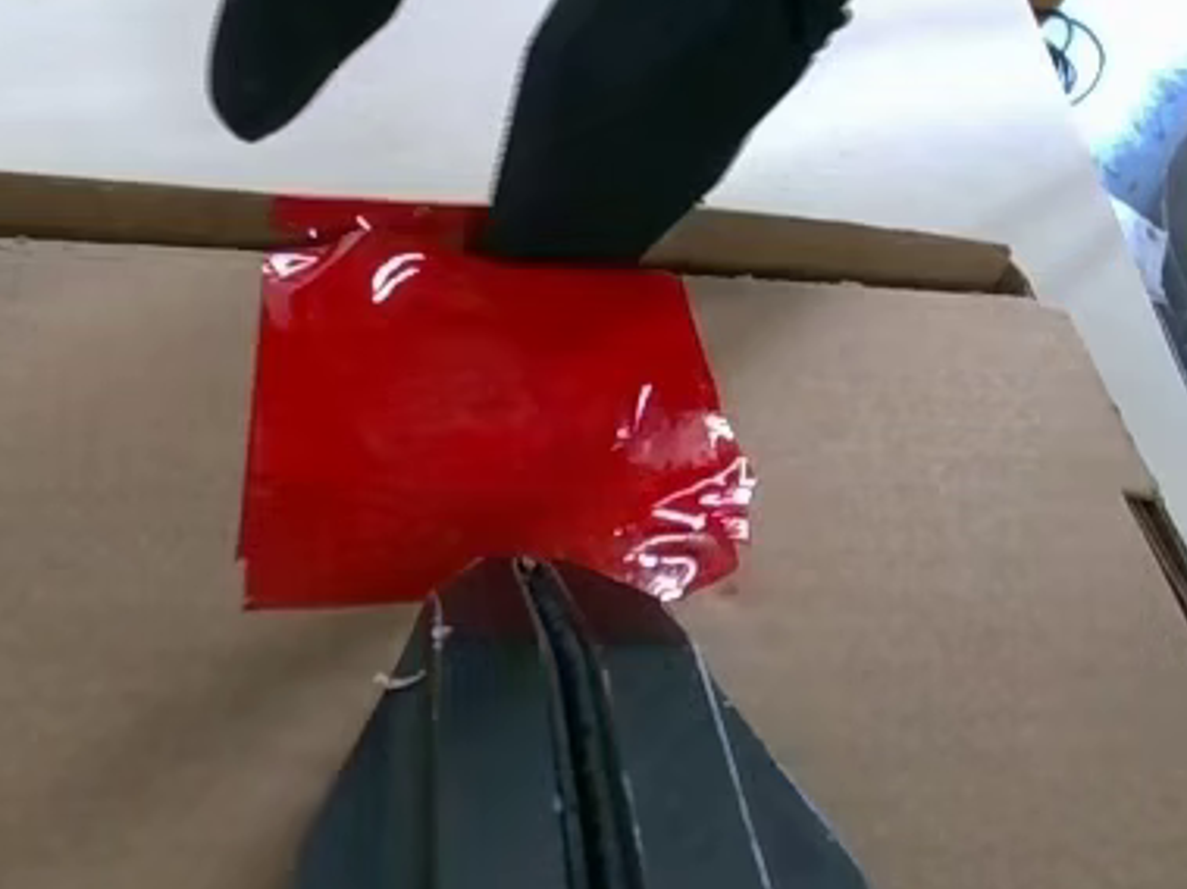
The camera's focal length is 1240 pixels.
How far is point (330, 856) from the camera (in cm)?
6.5
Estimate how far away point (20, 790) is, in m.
0.09
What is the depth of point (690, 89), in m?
0.11
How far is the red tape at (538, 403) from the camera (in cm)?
12.1
